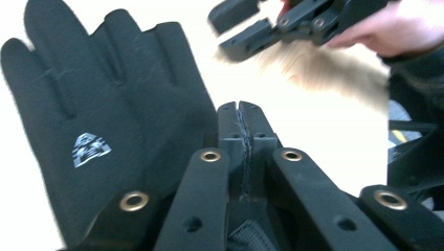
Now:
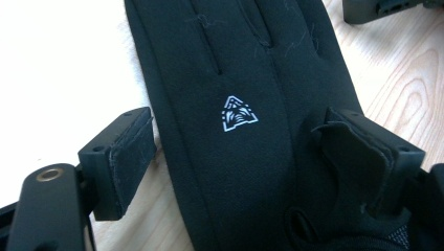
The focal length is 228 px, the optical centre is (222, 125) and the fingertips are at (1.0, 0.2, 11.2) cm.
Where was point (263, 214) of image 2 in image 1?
[136, 234]
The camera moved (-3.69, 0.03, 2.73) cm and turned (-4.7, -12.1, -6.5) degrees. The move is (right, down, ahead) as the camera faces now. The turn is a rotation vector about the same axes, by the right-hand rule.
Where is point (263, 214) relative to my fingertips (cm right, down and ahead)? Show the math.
In image 1: (136, 234)
Lens distortion: small
Corrected for the turn = (136, 234) rotated by (4.7, 12.1, 6.5) degrees = (180, 200)
Shift in x = 180 - 263 = -83 px
Pixels from centre = 180 - 222 = -42 px
Depth = (focal length × move right - pixels from centre × move ahead) / shift = (228 × (-3.69) - (-42) × 2.73) / (-83) = (-841.32 - (-114.66)) / (-83) = -726.66 / (-83) = 8.8 cm
Right of the camera = (x - centre x) × depth / focal length = (263 - 222) × 8.8 / 228 = 1.6 cm
Down from the camera = (y - centre y) × depth / focal length = (214 - 125) × 8.8 / 228 = 3.4 cm
From the fingertips = (right, down, depth) - fingertips = (1.6, 3.4, 8.8) - (1.0, 0.2, 11.2) = (0.6, 3.2, -2.4) cm
Between the fingers? no
